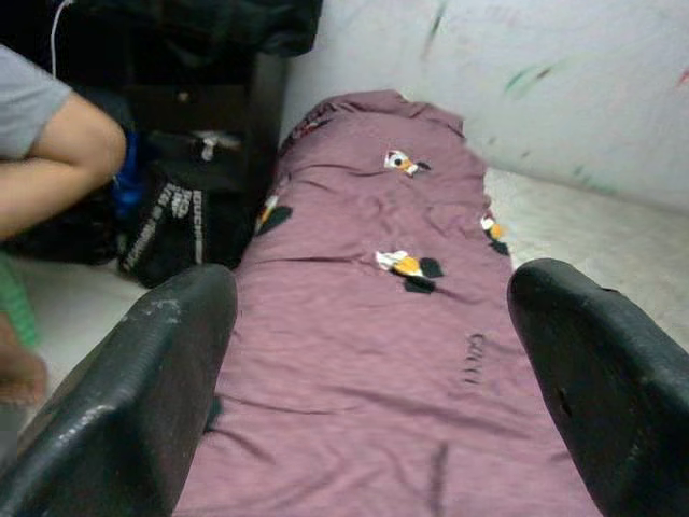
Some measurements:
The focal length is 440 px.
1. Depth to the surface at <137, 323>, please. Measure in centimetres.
approximately 6.7cm
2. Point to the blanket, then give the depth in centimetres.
<366, 313>, 66.1cm
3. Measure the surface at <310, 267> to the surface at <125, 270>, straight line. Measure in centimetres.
approximately 69.4cm
